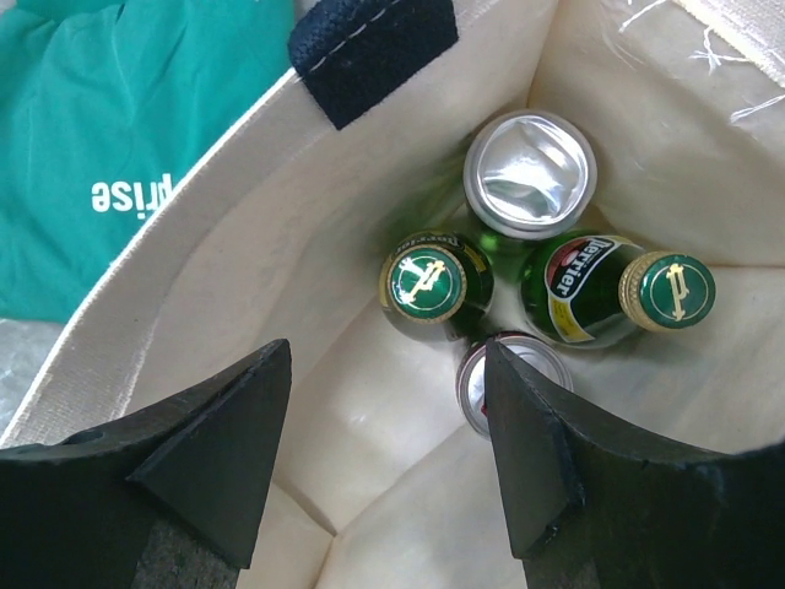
> Is the Perrier bottle at (593, 287) inside a full-height crop that spans from the image's right edge to the gripper?
yes
> Which side border of the image, left or right, has more space between it and the Perrier bottle at (593, 287)?
left
